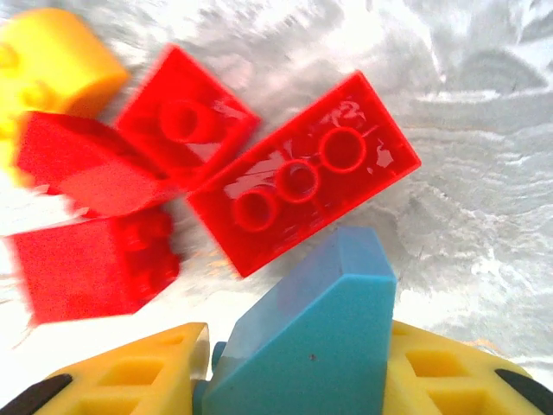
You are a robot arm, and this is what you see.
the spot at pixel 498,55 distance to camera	0.11 meters
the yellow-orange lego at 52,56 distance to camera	0.11 meters
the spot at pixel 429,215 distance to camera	0.12 meters
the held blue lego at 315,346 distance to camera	0.06 meters
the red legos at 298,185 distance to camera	0.10 meters
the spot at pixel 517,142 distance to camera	0.11 meters
